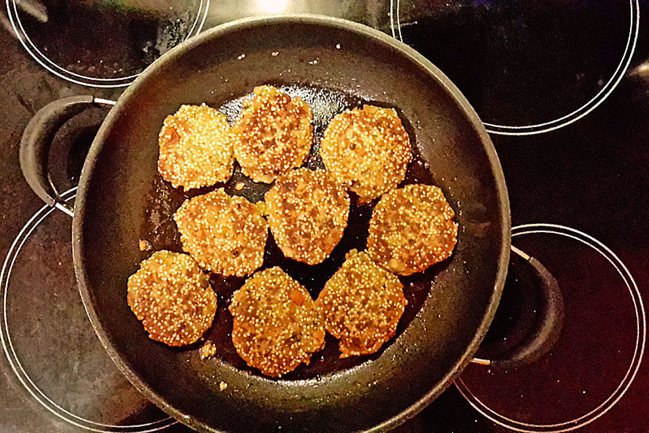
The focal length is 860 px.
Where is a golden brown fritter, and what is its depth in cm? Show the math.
Pixel: (276, 323)
Opposite edges: (259, 272), (291, 371)
Apparent span = sqrt((291 - 259)^2 + (371 - 272)^2) = 104 px
Physical span ≈ 7.1 cm
Depth = focal length * physical span / apparent span = 860 * 7.1 / 104 = 58.7 cm
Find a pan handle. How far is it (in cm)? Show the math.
Pixel: (541, 321)
Opposite edges: (515, 367), (551, 275)
Apparent span = sqrt((551 - 515)^2 + (367 - 275)^2) = 99 px
Physical span ≈ 6.8 cm
Depth = focal length * physical span / apparent span = 860 * 6.8 / 99 = 59.1 cm
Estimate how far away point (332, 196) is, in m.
0.588
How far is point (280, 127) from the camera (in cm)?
58.4
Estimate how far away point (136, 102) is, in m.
0.570
